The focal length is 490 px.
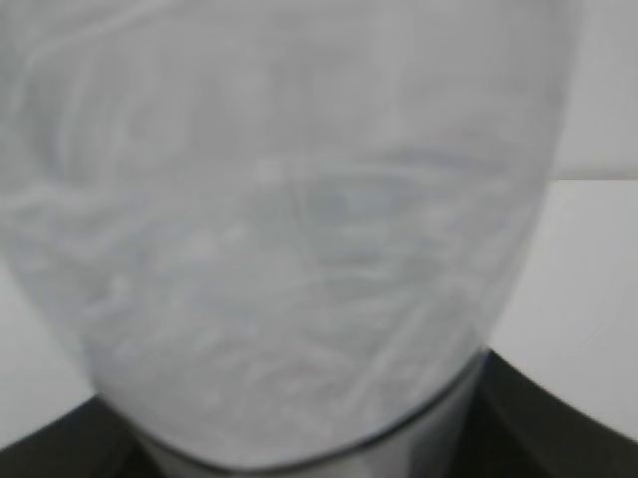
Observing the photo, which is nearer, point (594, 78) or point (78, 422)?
point (78, 422)

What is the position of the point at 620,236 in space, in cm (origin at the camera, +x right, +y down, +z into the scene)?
(19.4, 1.0, 31.9)

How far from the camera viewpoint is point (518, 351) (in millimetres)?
263

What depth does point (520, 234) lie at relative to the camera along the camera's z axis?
12.70 inches

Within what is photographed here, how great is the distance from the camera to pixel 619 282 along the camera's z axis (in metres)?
0.292

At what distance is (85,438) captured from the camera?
7.0 centimetres

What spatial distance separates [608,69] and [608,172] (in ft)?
0.295

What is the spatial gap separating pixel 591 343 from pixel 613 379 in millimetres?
22

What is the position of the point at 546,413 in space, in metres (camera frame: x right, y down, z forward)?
(0.033, 0.029, 0.073)

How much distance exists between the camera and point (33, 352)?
28.1 centimetres

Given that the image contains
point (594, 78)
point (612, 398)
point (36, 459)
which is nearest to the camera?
point (36, 459)

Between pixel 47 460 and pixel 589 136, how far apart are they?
0.372 m

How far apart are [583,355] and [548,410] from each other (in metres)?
0.215

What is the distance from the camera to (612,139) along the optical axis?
1.138 feet

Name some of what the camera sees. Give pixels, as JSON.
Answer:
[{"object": "bottle", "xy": [290, 199]}]

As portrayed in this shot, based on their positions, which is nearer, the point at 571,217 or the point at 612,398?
the point at 612,398

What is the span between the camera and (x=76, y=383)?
265 mm

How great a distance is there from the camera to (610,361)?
0.255 meters
